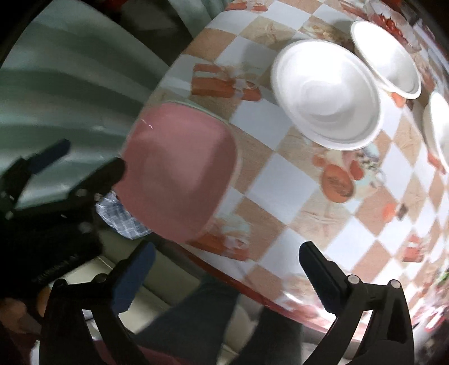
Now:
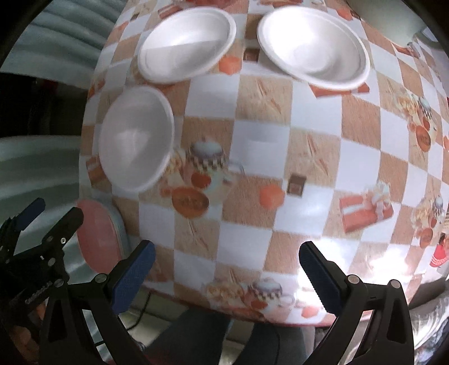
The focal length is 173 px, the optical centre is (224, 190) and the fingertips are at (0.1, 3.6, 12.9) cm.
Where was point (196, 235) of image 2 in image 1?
[323, 220]
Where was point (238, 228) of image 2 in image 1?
[359, 228]
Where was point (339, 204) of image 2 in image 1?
[410, 238]
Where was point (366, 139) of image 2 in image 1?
[435, 203]
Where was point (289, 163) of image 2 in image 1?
[405, 194]
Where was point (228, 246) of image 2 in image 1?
[343, 240]
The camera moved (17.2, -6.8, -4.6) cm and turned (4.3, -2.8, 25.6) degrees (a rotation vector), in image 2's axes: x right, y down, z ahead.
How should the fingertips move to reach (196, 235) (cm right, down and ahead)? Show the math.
Match in image 1: (323, 220)
Lens distortion: too large to triangulate
Depth by eye ≈ 22.0 cm
Right of the camera ≈ -3.6 cm
Down from the camera ≈ 5.9 cm
From the fingertips = (right, down, depth) - fingertips = (-3.6, 5.9, 22.0) - (0.1, 3.6, 12.9) = (-3.7, 2.3, 9.1) cm
Between the fingers? no
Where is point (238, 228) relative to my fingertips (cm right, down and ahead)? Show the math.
Match in image 1: (359, 228)
Lens distortion: too large to triangulate
Depth by eye ≈ 20.5 cm
Right of the camera = (x - centre x) × depth / focal length = (238 - 224) × 20.5 / 173 = 1.7 cm
Down from the camera = (y - centre y) × depth / focal length = (228 - 190) × 20.5 / 173 = 4.5 cm
From the fingertips = (right, down, depth) - fingertips = (1.7, 4.5, 20.5) - (0.1, 3.6, 12.9) = (1.6, 0.9, 7.6) cm
Between the fingers? no
